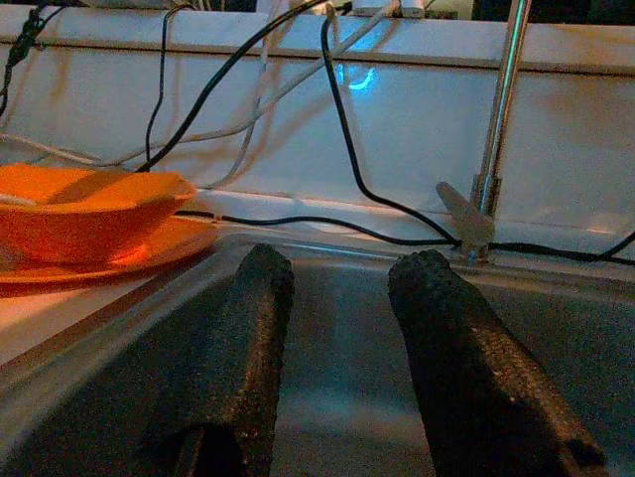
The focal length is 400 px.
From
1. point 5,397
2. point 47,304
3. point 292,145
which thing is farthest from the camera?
point 292,145

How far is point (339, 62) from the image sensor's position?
1.395 ft

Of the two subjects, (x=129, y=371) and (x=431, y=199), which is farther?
(x=431, y=199)

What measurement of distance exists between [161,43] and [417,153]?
0.309 metres

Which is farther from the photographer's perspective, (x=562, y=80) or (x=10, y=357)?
(x=562, y=80)

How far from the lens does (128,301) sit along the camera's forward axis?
0.268m

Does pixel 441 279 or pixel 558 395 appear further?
pixel 441 279

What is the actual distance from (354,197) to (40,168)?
0.322 m

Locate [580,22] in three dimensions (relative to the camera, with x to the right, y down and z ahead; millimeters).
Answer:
(292, -232, 440)

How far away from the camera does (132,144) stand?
48.1 cm

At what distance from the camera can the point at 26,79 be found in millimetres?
498

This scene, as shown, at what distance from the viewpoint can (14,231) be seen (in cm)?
26.5

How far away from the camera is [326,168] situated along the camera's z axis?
461 mm

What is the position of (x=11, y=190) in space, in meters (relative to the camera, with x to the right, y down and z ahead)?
(-0.273, -0.038, 0.356)

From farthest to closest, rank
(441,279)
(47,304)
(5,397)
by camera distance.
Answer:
(47,304)
(5,397)
(441,279)

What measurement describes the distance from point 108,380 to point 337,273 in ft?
0.733

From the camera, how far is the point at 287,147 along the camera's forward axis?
46.0cm

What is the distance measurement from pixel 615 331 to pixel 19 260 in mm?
492

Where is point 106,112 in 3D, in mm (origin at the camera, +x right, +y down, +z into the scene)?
(-256, -146, 483)

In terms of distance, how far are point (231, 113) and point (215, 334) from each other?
42.2 centimetres

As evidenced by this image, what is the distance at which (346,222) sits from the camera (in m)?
0.462

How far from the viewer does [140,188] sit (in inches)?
15.81

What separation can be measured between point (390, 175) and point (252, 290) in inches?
14.89
